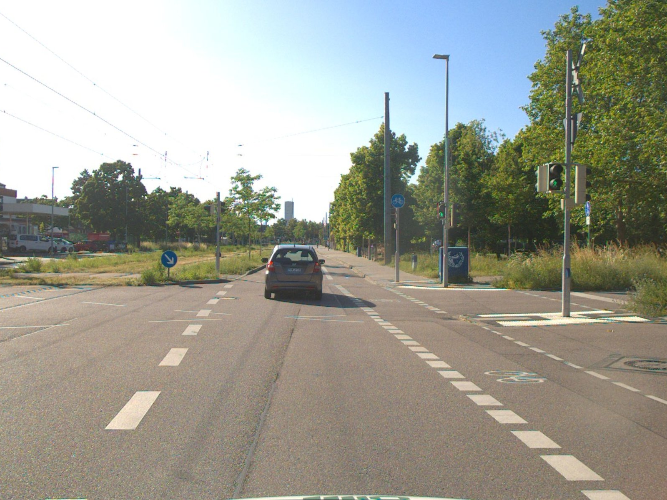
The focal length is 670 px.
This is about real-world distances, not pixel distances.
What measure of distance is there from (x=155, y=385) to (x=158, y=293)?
13.5 m

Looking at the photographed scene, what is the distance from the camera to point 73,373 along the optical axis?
8.04 m

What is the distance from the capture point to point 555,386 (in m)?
7.62

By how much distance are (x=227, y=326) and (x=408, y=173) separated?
47229 millimetres

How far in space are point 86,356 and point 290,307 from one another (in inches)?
328

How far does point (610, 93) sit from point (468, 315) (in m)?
22.1

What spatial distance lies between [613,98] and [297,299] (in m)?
24.1

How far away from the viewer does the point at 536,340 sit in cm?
1133

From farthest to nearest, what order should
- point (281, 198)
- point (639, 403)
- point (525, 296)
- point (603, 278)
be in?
point (281, 198) > point (603, 278) > point (525, 296) > point (639, 403)

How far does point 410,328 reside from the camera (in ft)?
42.9

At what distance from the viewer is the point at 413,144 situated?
184 ft

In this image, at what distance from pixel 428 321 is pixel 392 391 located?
739cm

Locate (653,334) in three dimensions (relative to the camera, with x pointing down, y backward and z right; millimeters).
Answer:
(1389, -11709, 5503)

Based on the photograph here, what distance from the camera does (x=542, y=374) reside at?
27.4 ft

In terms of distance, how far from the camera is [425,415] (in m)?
6.16

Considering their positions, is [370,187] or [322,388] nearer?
[322,388]

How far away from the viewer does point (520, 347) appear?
34.8 feet

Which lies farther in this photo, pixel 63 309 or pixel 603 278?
pixel 603 278

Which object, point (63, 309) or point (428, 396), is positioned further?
point (63, 309)

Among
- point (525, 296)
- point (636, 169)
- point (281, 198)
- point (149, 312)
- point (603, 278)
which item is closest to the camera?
point (149, 312)

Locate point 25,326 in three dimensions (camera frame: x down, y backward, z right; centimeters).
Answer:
(134, -1232, -569)

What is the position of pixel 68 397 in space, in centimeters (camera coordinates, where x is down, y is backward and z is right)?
(142, -677, -268)

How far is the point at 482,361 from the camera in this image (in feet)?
30.2
